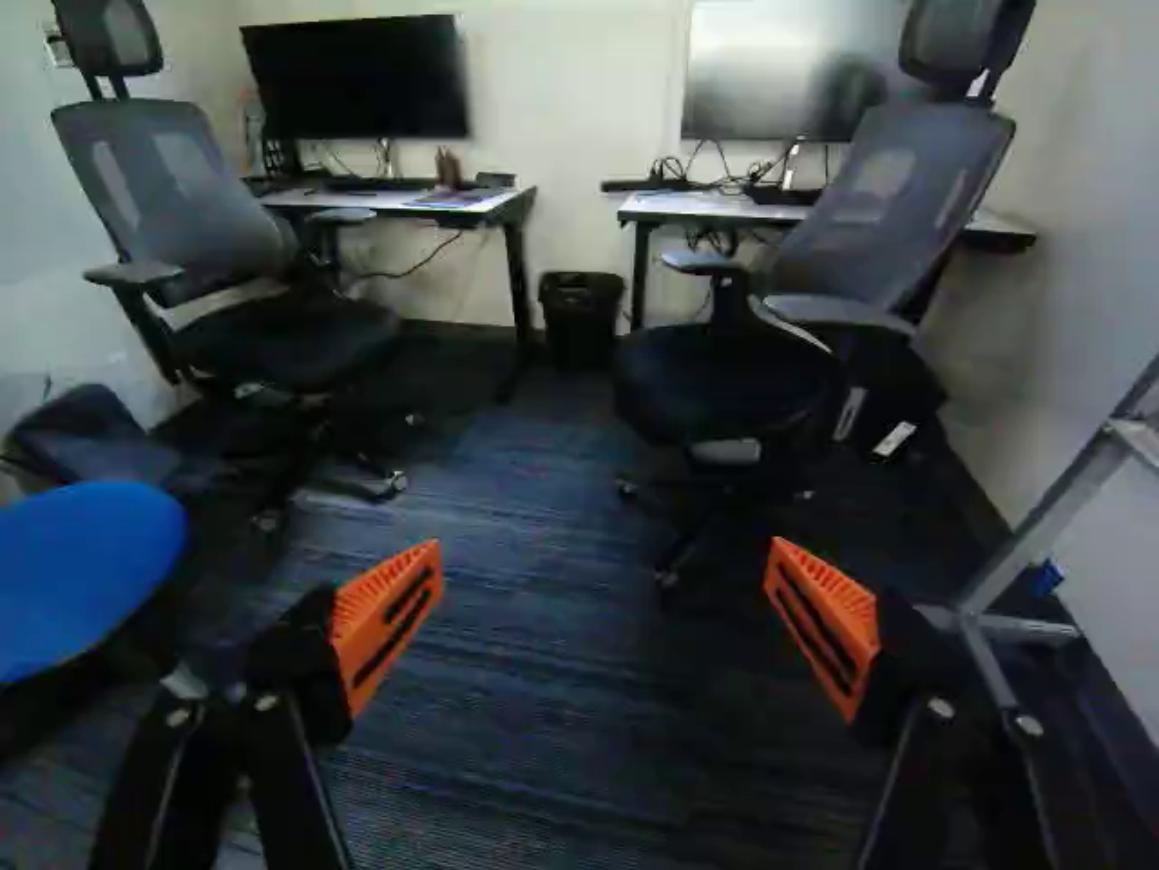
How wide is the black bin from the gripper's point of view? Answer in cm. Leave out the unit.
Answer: 31
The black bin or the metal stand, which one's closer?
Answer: metal stand
